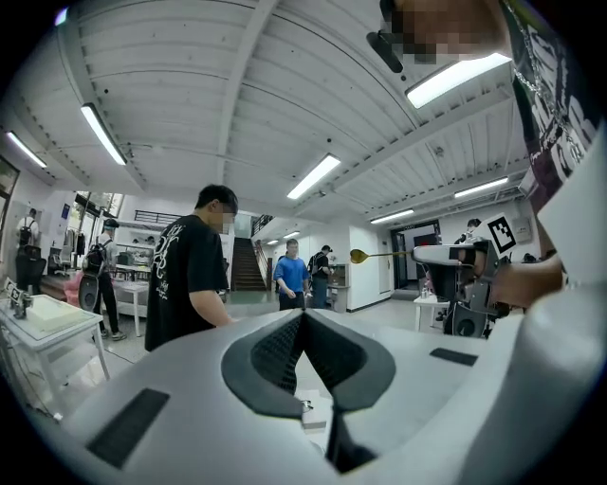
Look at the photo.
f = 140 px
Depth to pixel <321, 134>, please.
Depth: 164.0 cm.
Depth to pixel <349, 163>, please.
Depth: 217.8 cm.
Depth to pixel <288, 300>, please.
Depth: 204.7 cm.
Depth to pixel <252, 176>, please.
Depth: 259.3 cm.
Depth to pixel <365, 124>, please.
Depth: 141.5 cm.
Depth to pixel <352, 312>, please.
Depth: 358.5 cm.
